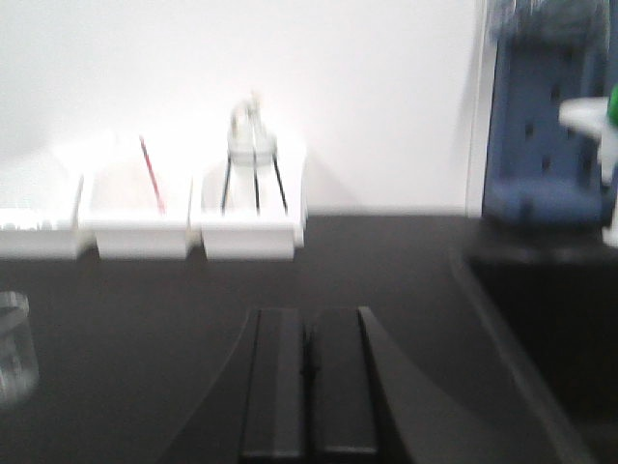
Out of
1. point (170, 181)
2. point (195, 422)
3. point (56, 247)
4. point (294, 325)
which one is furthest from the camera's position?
point (170, 181)

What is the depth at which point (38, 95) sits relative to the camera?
2.741 feet

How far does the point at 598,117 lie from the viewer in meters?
0.576

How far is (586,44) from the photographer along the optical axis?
0.699 meters

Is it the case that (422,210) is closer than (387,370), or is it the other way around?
(387,370)

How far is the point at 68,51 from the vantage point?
0.810m

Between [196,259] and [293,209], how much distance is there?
15.3 centimetres

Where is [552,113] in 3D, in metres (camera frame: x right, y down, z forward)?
(0.402, -0.170, 0.790)

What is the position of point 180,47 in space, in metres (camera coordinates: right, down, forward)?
(-0.213, -0.283, 0.802)

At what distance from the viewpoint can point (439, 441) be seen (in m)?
0.068

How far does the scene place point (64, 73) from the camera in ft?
2.696

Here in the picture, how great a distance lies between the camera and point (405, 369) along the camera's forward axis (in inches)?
3.54

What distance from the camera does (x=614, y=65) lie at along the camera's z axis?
75.6cm

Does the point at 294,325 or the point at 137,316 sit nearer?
the point at 294,325

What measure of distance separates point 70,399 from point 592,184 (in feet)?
2.679

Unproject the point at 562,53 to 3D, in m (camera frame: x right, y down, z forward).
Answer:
(0.401, -0.258, 0.758)

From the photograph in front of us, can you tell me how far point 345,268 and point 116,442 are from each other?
35.8cm

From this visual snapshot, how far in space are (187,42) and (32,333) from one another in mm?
516

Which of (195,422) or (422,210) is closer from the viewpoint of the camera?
(195,422)

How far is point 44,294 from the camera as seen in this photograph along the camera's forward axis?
0.582 meters

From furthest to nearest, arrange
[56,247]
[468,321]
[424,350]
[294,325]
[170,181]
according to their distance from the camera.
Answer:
[170,181]
[56,247]
[468,321]
[424,350]
[294,325]

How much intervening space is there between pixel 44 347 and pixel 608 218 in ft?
2.638
